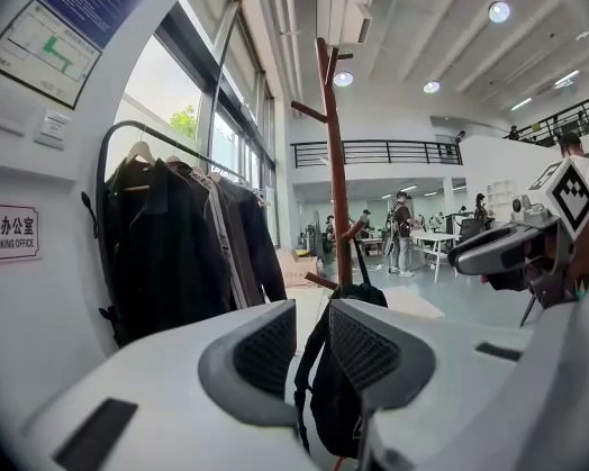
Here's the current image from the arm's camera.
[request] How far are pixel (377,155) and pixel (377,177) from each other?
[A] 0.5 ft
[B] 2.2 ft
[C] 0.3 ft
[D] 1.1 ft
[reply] B
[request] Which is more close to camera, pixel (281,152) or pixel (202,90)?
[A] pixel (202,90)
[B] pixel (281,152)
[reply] A
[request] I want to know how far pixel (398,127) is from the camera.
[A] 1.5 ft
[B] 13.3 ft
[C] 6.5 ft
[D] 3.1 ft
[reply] B
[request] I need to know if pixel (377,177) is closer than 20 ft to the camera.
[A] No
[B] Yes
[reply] B
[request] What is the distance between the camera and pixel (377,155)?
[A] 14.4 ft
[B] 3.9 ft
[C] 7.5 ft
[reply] A
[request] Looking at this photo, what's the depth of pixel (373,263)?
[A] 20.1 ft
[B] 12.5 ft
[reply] B
